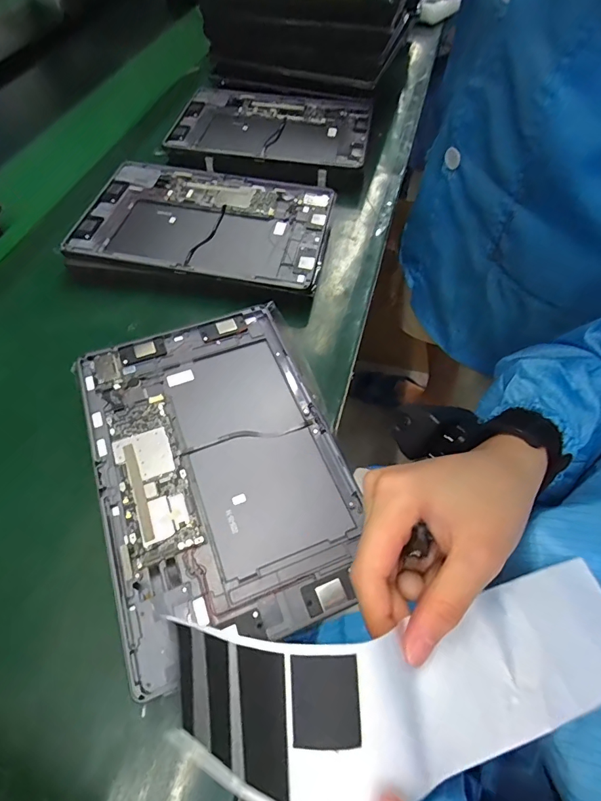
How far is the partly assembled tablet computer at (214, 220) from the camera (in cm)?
44.3
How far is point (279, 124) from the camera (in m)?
0.546
